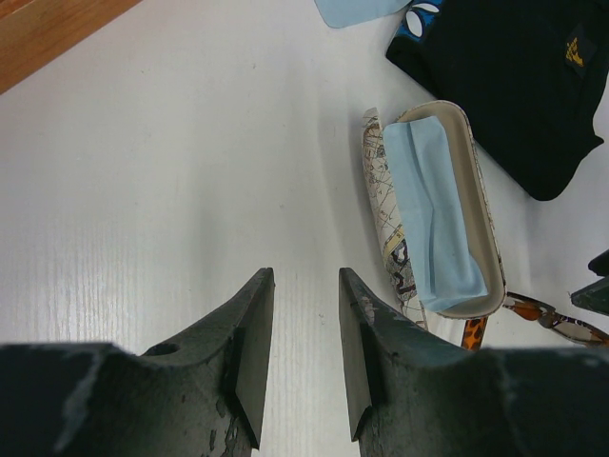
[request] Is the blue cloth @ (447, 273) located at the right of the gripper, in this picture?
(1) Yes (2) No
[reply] 1
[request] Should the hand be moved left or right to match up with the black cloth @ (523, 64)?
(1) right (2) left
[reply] 1
